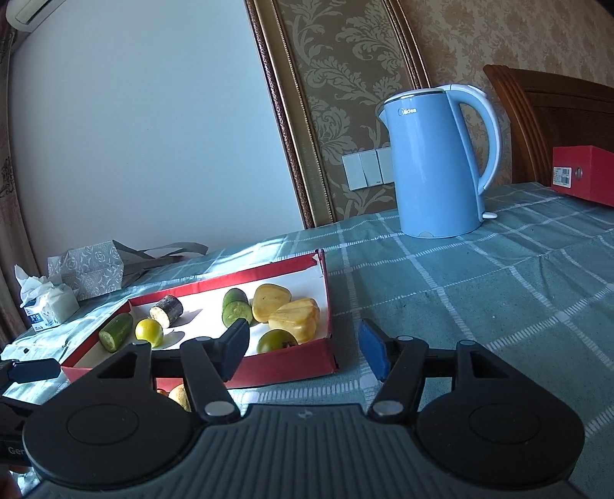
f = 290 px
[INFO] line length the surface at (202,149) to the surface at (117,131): 34.6 cm
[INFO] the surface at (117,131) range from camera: 73.8 cm
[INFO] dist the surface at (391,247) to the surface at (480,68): 71.4 cm
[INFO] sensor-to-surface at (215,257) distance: 63.5 cm
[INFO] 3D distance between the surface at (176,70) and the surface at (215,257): 59.2 cm
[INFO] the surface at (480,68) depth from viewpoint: 61.3 cm
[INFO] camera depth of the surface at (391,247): 42.7 cm
